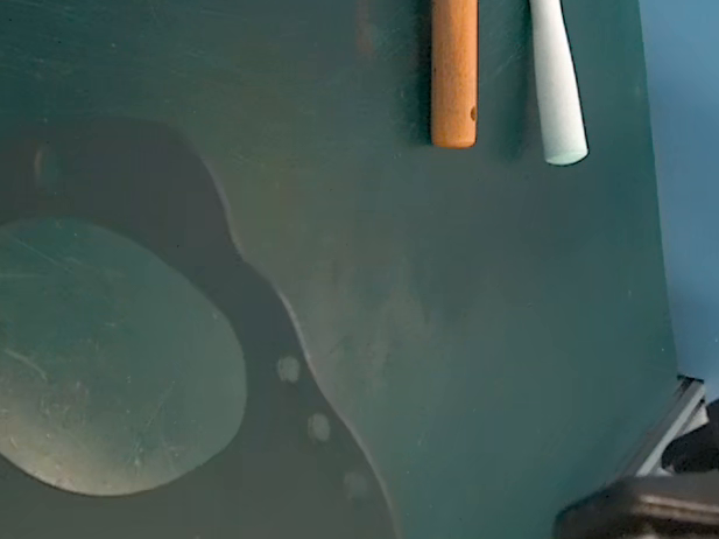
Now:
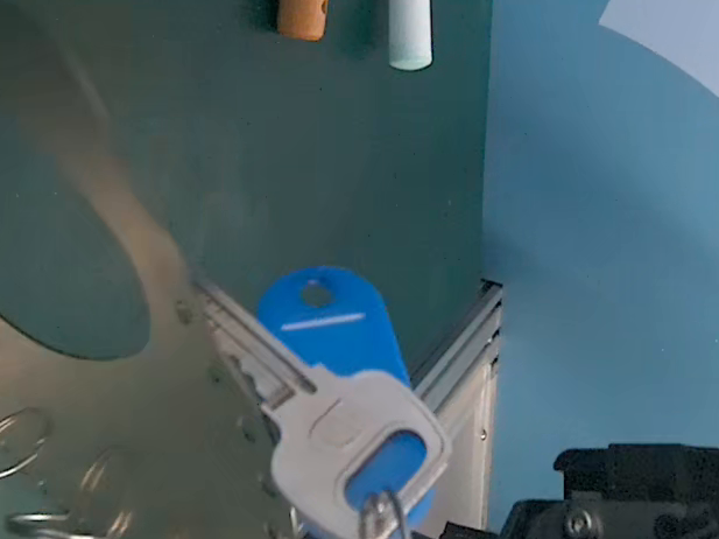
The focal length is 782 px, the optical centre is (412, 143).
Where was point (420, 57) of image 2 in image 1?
[575, 150]
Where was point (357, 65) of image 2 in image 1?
[514, 166]
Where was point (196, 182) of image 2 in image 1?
[371, 292]
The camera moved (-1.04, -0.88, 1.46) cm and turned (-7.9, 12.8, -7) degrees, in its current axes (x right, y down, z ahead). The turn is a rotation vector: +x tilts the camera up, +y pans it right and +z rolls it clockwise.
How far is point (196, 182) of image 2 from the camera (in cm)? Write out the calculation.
Match in image 1: (371, 292)
Lens distortion: small, but non-square pixels can throw off triangulation
Estimated depth ≈ 34.1 cm
